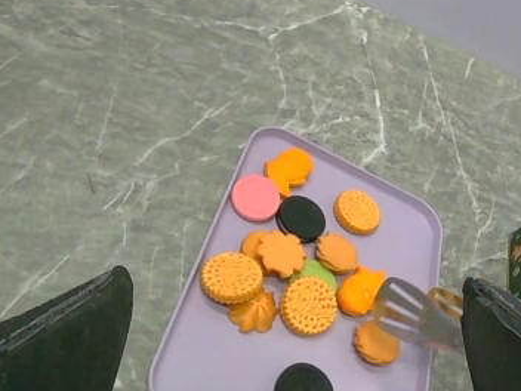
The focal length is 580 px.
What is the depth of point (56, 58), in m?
0.518
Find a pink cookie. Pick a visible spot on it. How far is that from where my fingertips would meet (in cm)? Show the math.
Where the fingertips would meet: at (294, 287), depth ≈ 14.9 cm
Pink cookie: at (255, 196), depth ≈ 52.0 cm
Forward = object depth - fingertip depth = 52.0 - 14.9 = 37.1 cm
Right of the fingertips ≈ -5.0 cm
Down from the fingertips ≈ -3.8 cm
Straight-line distance = √(forward² + right² + down²) = √(37.1² + (-5.0)² + (-3.8)²) = 37.6 cm
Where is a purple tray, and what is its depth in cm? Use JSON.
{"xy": [212, 373], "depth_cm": 42.5}
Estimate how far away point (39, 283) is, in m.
0.406
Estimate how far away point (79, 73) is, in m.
0.520
